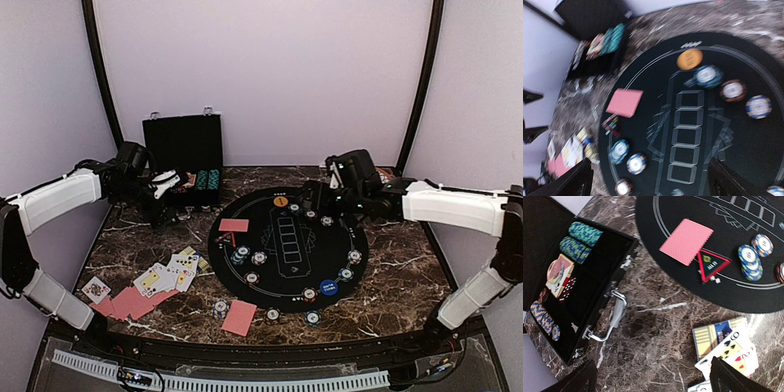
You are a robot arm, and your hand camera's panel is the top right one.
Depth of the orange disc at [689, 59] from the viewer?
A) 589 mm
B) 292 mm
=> B
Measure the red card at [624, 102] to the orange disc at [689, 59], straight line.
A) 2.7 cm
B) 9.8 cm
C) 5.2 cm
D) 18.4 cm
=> D
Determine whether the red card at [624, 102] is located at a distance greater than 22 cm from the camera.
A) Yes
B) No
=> A
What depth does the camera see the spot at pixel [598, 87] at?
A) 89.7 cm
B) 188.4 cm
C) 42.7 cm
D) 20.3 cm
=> C
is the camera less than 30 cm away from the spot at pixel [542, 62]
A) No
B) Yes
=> A
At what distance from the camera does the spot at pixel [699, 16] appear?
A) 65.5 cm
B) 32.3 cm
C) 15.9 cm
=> B
